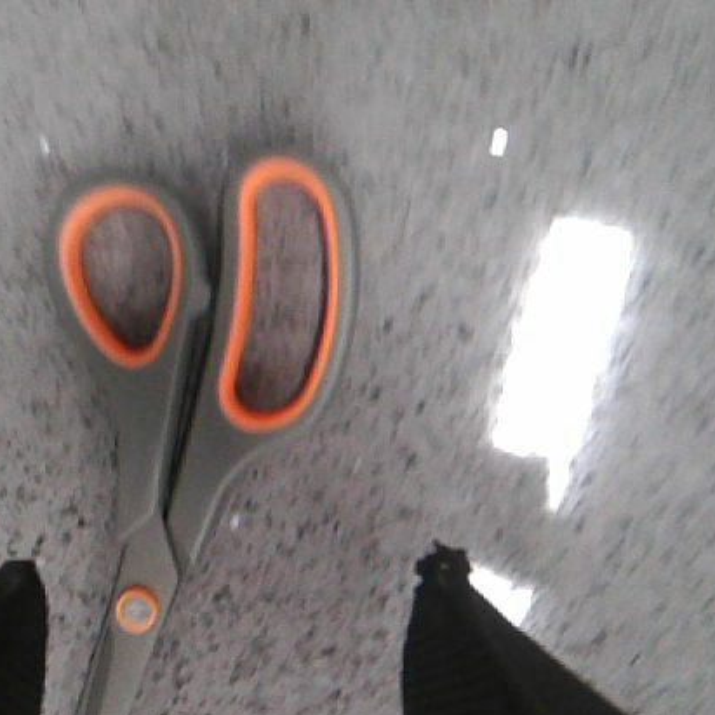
L/R offset to the scissors handle seen at (232,430) from the tips? Report lengths in centimeters.
right by 0.2
What's the along-axis gap between the gripper tips and the scissors handle seen at (232,430)? Report lengths in centimeters.
9.3
